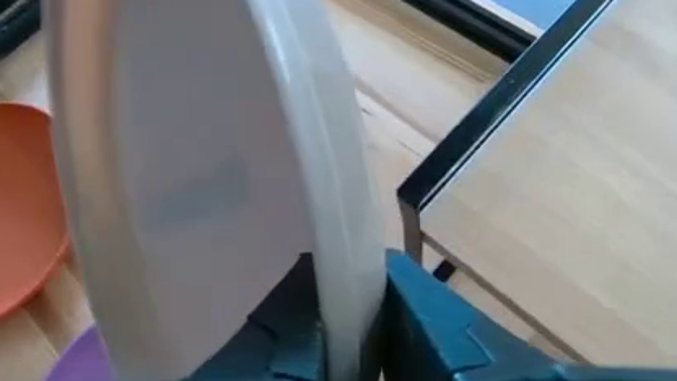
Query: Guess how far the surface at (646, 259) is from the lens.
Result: Roughly 22.7 cm
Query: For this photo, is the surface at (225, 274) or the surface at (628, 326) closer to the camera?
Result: The surface at (225, 274)
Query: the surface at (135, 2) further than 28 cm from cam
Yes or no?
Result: No
